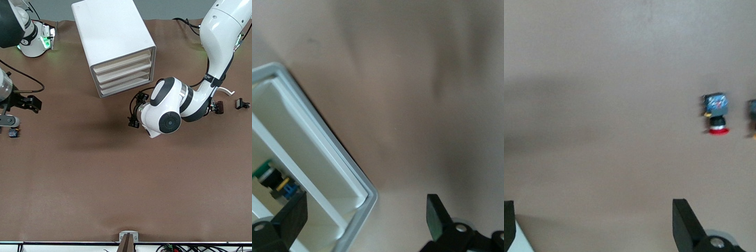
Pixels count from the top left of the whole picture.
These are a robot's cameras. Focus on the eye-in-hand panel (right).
Relative to the end effector, the red-capped button at (716, 113) falls on the right.
Looking through the camera, the red-capped button at (716, 113) is about 50 centimeters away.
